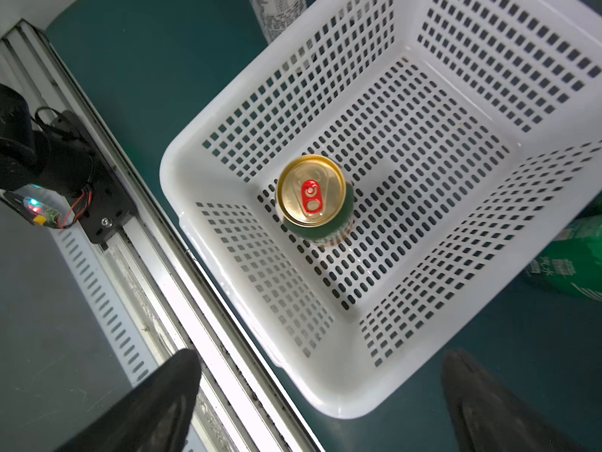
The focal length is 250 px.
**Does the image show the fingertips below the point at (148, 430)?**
No.

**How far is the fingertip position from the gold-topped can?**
The straight-line distance between the gripper tips and the gold-topped can is 0.12 m.

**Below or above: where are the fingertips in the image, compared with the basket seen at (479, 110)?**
The fingertips appear below the basket seen at (479, 110) in the image.

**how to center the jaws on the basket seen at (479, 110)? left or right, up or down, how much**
In the plane perpendicular to the gripper's axis, the tool must move to align with the basket by 0.20 m to the right and 0.06 m up.

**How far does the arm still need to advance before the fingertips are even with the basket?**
In the pointing direction, the distance still to close between the jaws and the basket is 0.27 m.

